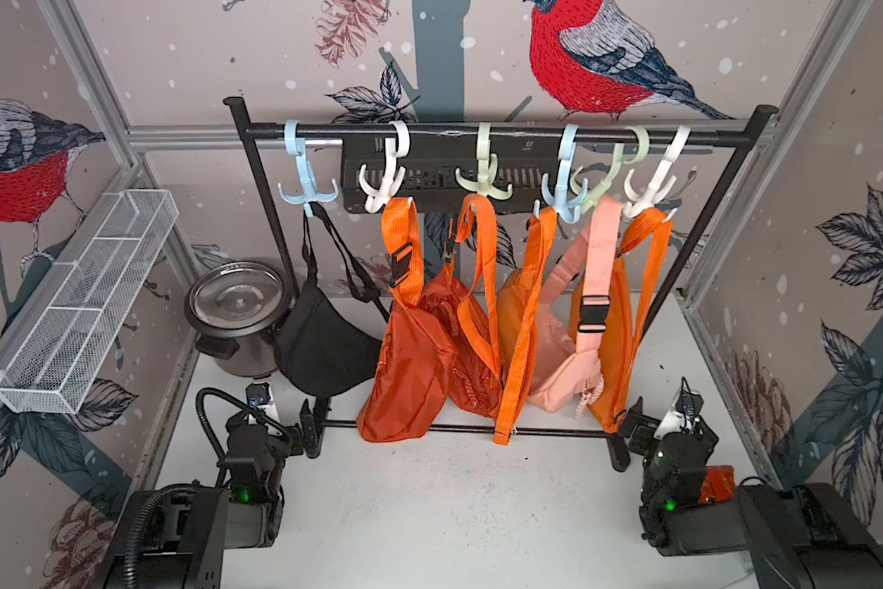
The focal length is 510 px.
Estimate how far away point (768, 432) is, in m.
1.002
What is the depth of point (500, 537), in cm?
86.9
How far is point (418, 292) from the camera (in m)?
0.814
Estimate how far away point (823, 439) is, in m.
0.849
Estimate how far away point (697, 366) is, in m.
1.106
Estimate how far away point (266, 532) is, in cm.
68.9
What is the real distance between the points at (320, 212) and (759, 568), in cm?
65.9
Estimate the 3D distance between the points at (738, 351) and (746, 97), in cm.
49.7
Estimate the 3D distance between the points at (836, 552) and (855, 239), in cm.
52.3
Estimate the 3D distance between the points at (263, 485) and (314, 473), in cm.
24.0
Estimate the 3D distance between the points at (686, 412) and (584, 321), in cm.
19.8
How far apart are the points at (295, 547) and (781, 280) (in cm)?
99.6
